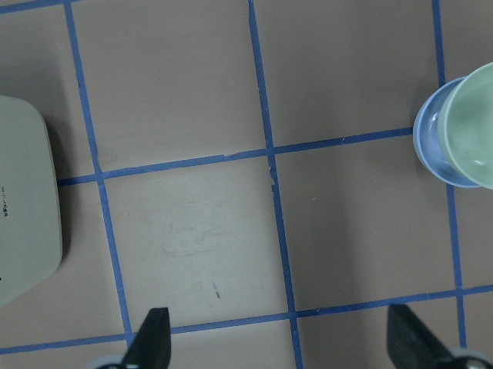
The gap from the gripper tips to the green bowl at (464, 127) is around 14.7 inches.
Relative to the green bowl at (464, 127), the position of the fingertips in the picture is lower.
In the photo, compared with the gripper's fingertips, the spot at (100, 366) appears lower.
